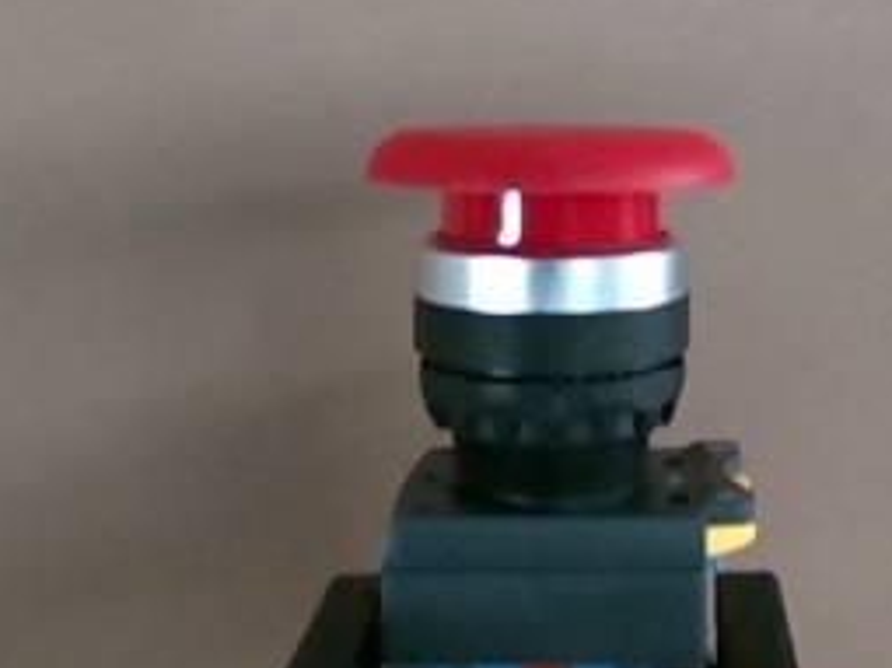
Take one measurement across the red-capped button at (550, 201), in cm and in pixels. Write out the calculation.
Physical size ≈ 1.2 cm
Opposite edges: (550, 127), (550, 253)
Size in pixels = 253 − 127 = 126 px
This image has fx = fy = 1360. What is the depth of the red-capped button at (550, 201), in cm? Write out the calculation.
Depth = focal length × physical size / size in pixels = 1360 × 1.2 / 126 = 13.0 cm
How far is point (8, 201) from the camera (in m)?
0.284
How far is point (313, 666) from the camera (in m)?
0.136
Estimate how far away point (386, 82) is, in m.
0.285
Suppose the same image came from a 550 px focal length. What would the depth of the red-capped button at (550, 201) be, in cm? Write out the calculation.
Depth = focal length × physical size / size in pixels = 550 × 1.2 / 126 = 5.2 cm
